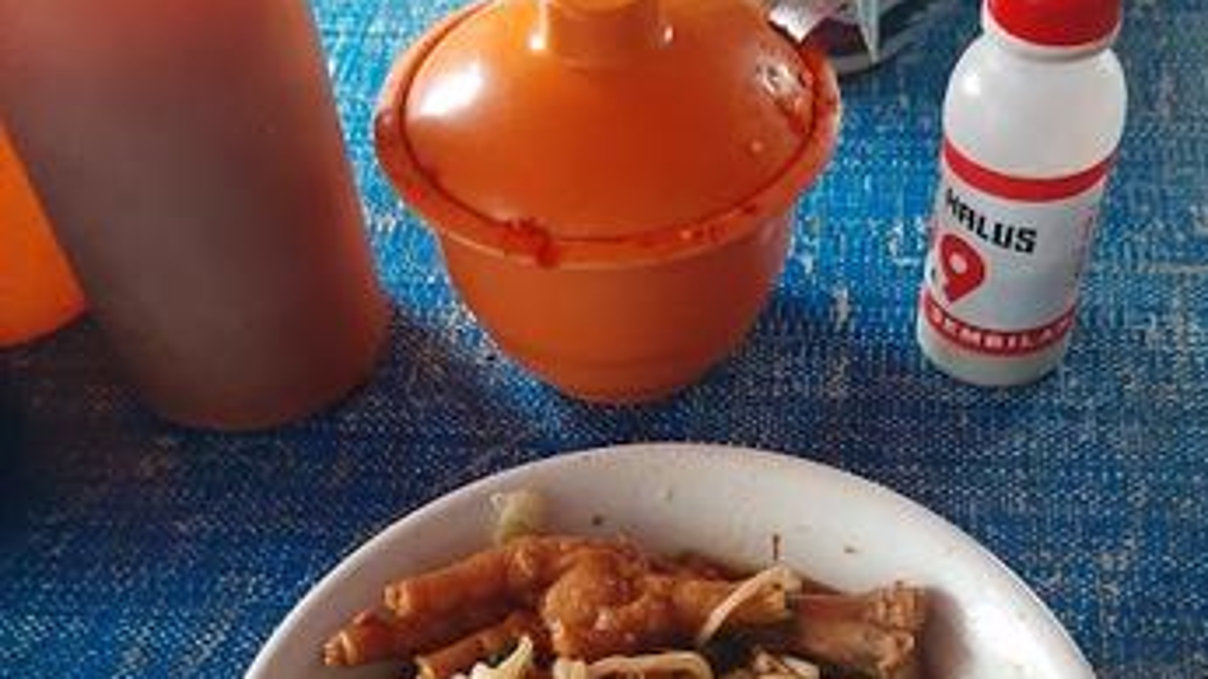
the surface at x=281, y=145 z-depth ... 52.8 cm
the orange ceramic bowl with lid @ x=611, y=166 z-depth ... 50.7 cm
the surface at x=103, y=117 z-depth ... 49.8 cm
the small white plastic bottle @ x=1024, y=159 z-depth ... 52.5 cm
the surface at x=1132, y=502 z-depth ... 55.9 cm
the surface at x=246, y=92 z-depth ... 51.1 cm
